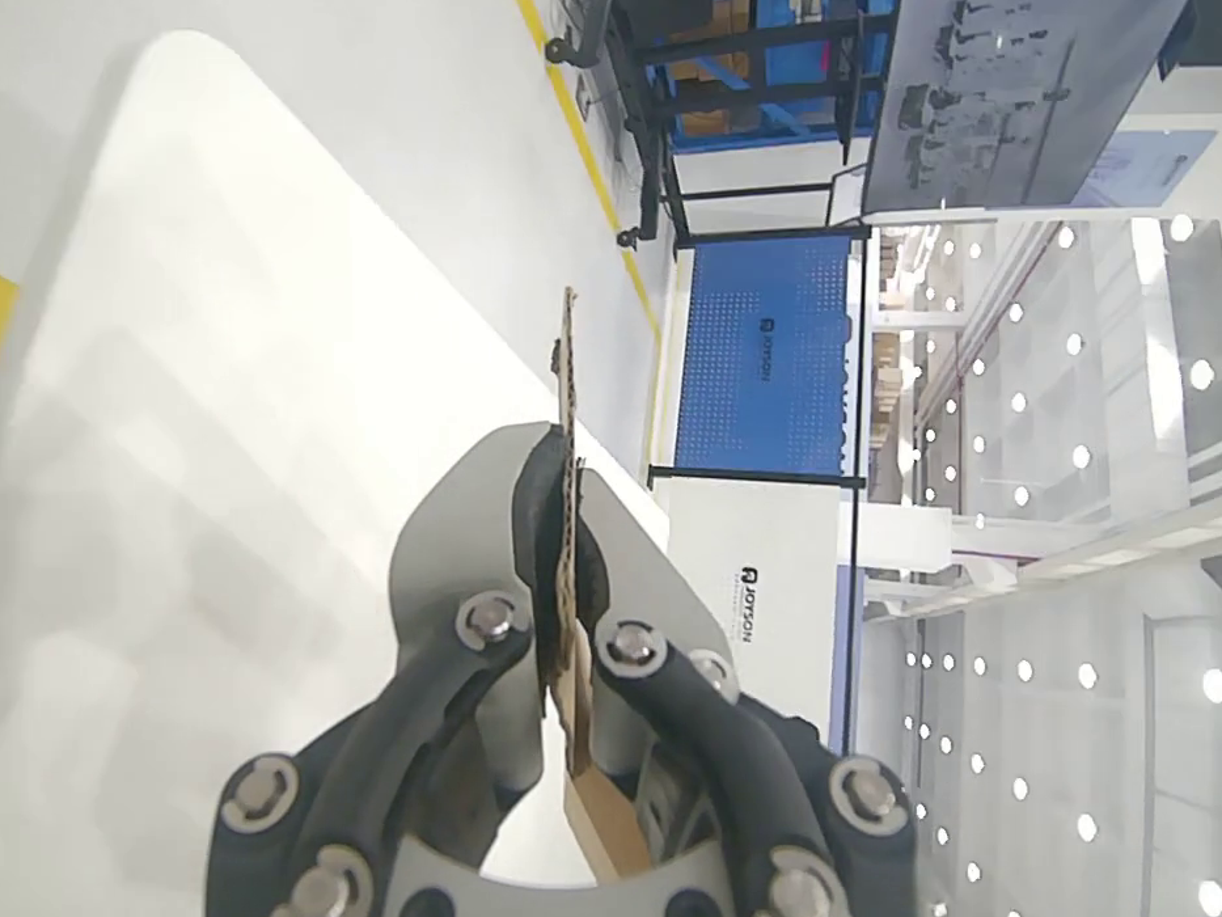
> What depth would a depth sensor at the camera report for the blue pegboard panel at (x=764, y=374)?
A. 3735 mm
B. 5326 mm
A
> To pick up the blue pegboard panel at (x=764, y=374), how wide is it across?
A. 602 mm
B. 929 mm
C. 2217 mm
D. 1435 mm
B
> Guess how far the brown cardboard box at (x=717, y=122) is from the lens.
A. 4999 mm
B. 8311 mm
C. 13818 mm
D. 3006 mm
D
